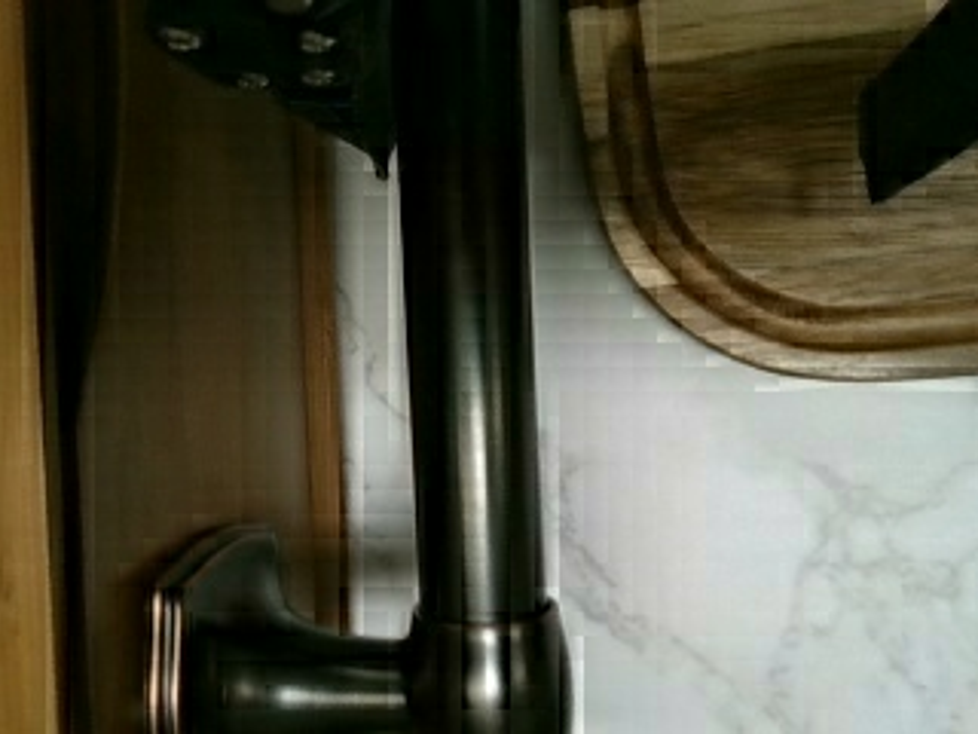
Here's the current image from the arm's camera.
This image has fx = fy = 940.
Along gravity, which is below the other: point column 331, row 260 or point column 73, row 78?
point column 331, row 260
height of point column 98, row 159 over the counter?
about 10.7 centimeters
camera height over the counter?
about 23.2 centimeters
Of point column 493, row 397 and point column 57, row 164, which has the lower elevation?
point column 493, row 397
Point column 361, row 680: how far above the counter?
about 8.3 centimeters
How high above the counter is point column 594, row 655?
about 0.0 centimeters
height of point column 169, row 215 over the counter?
about 8.5 centimeters
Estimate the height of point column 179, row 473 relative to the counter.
about 8.5 centimeters
